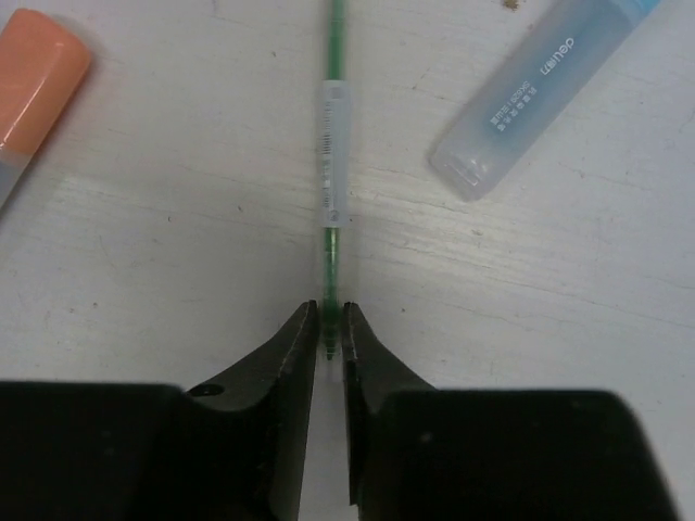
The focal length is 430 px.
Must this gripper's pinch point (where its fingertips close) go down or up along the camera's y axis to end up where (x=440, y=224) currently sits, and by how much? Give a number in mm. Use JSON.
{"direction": "up", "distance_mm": 32}

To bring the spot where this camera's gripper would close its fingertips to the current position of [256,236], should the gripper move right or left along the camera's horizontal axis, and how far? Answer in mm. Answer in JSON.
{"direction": "left", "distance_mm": 26}

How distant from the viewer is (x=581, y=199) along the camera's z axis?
0.495 ft

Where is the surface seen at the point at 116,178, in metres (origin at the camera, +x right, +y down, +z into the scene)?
(-0.081, -0.031, 0.148)

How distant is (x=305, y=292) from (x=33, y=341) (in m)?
0.099

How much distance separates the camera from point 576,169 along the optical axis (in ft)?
0.493

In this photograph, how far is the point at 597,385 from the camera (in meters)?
0.154

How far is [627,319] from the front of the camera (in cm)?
15.3

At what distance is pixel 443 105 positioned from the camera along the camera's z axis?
0.487 ft

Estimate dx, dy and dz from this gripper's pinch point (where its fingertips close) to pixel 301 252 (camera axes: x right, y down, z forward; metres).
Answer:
(-0.010, -0.022, 0.001)

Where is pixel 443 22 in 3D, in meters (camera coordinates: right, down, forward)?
(0.033, -0.086, 0.147)

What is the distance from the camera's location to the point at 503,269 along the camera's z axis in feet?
0.497

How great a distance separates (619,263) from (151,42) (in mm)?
183

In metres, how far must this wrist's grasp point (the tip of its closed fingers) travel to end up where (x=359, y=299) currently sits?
0.012

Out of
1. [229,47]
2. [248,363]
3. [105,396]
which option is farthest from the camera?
[229,47]

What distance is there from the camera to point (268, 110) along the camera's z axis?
148mm

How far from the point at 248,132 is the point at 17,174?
0.077 meters

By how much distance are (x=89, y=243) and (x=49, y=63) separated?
58mm

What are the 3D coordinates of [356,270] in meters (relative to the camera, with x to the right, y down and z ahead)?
(0.003, 0.001, 0.151)

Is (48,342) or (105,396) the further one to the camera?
(48,342)

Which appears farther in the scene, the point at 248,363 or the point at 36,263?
the point at 36,263

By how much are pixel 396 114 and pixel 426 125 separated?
1.1 cm

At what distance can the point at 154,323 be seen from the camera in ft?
0.494

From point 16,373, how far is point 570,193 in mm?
208

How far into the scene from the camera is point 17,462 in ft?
0.100

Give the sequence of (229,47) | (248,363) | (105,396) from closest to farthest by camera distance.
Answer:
(105,396) < (248,363) < (229,47)
